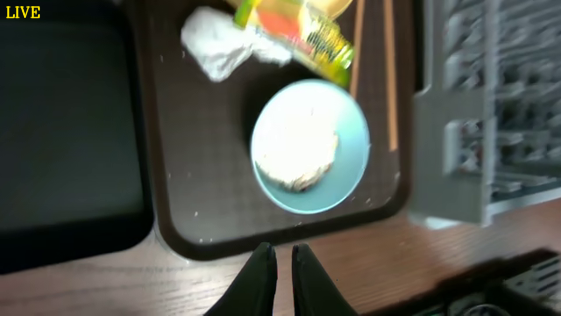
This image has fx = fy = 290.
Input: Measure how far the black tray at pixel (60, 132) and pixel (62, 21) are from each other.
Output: 3.3 inches
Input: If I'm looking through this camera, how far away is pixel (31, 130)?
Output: 8.4 inches
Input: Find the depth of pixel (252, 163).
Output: 10.9 inches
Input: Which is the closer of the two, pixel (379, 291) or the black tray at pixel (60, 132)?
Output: the black tray at pixel (60, 132)
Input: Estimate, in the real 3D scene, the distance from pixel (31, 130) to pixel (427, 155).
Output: 15.0 inches
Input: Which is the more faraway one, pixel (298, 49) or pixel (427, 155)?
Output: pixel (427, 155)
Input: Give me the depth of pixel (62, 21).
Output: 8.5 inches
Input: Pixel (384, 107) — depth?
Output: 13.4 inches
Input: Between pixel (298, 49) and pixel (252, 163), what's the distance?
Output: 4.6 inches
